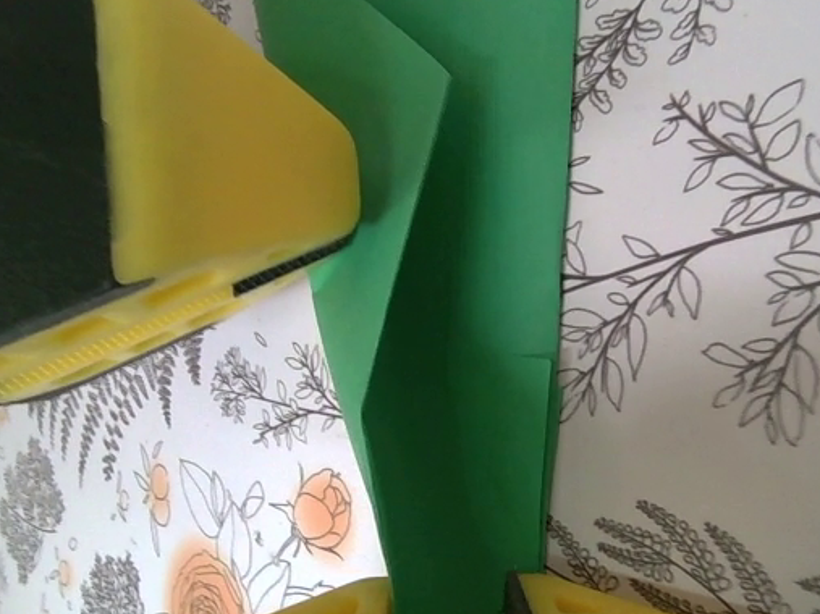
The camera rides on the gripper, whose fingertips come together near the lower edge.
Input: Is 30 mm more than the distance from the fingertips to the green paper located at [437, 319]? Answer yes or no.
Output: No.
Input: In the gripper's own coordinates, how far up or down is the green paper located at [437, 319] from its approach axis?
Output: 33 mm up.
